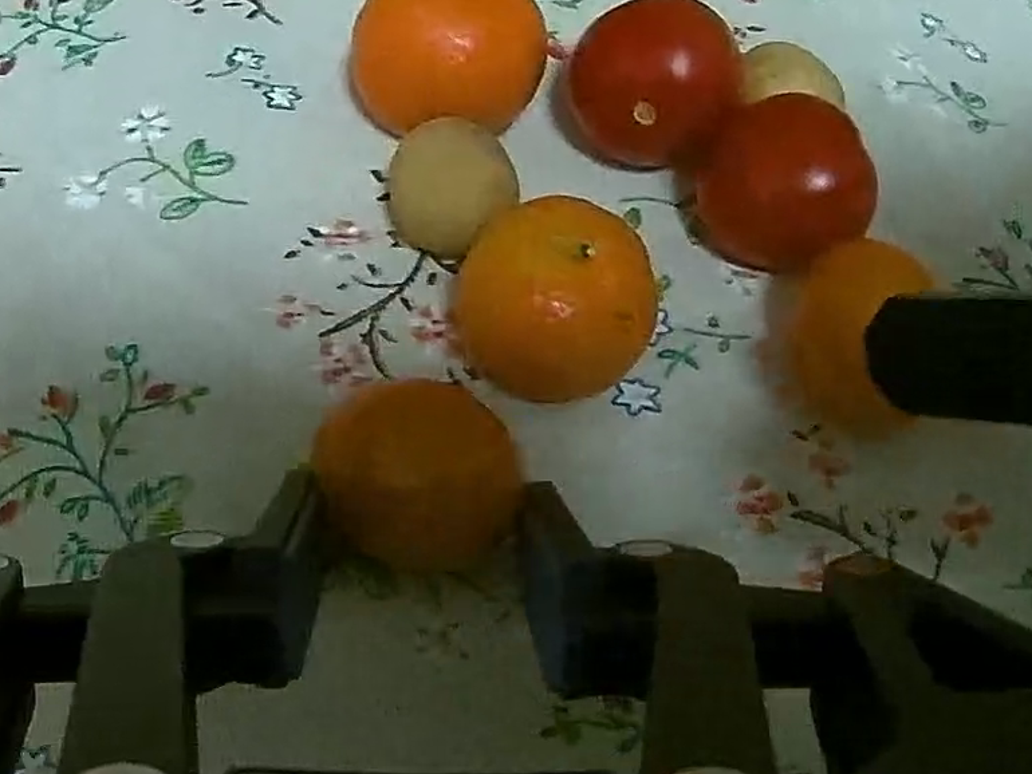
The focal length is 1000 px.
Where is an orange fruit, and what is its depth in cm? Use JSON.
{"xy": [555, 288], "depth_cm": 17.1}
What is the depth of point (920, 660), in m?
0.072
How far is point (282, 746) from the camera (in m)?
0.145
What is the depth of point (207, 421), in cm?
17.8
